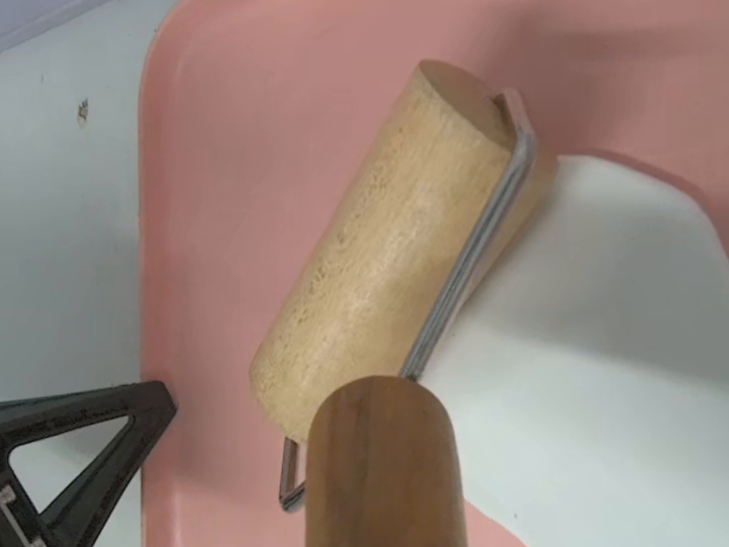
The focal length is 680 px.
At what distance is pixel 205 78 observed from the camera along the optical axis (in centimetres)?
27.3

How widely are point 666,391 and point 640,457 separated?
16 mm

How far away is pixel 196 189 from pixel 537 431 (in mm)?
165

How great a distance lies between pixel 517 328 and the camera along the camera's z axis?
0.184 metres

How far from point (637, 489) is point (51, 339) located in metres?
0.291

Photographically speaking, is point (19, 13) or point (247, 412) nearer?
point (247, 412)

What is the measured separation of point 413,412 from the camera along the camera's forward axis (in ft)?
0.355

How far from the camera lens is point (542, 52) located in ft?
0.623

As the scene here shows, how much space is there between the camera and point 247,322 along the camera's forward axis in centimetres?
25.6

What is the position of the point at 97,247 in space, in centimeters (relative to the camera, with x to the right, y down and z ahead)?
(-12.8, -1.1, 32.2)

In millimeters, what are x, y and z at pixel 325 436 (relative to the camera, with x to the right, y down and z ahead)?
(-6, 25, 108)

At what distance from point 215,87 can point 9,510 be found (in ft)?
0.533

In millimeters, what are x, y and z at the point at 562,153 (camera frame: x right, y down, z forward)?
(52, -29, 183)

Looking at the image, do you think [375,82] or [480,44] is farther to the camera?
[375,82]

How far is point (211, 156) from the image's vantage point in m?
0.270

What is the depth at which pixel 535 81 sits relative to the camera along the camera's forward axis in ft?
0.624

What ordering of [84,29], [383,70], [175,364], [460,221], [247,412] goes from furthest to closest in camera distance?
[84,29] > [175,364] > [247,412] > [383,70] > [460,221]

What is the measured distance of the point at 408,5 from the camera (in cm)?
21.7

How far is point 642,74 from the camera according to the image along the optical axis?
174mm

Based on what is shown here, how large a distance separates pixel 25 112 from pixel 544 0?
29.0 cm

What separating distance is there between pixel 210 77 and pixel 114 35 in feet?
0.248

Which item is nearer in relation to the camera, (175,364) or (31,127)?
(175,364)

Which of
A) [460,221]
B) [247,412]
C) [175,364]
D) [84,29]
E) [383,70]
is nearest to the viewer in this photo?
[460,221]
